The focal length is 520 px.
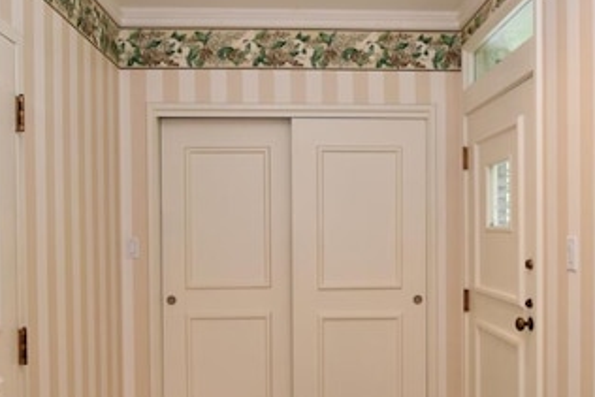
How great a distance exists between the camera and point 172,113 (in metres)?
2.76

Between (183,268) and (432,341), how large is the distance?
1370 millimetres

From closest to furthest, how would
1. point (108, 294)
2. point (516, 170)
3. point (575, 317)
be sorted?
point (575, 317)
point (516, 170)
point (108, 294)

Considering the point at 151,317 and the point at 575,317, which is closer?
the point at 575,317

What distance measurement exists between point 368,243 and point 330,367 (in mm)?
689

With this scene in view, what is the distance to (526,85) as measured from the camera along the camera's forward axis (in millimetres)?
1994

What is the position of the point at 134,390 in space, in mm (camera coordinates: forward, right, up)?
(2672, -831, -996)

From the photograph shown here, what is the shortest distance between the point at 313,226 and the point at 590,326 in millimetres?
1472

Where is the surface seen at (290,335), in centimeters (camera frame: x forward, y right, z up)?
(274, -3, -74)

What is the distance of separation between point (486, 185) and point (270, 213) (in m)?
1.11

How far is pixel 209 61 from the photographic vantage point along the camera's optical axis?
2.76 m

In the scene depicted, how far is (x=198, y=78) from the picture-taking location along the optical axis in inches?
109

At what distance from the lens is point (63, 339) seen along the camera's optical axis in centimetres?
197

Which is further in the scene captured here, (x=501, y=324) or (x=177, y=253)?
(x=177, y=253)

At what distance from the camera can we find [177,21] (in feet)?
9.03

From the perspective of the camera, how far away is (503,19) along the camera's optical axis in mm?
2202

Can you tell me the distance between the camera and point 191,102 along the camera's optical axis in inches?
108

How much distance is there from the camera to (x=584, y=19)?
63.6 inches

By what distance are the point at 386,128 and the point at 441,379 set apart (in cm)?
136

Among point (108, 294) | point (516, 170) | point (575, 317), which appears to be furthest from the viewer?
point (108, 294)

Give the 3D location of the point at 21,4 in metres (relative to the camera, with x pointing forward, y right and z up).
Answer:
(1.80, -0.88, 0.62)

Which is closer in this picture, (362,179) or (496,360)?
(496,360)

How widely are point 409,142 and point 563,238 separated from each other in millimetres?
1188
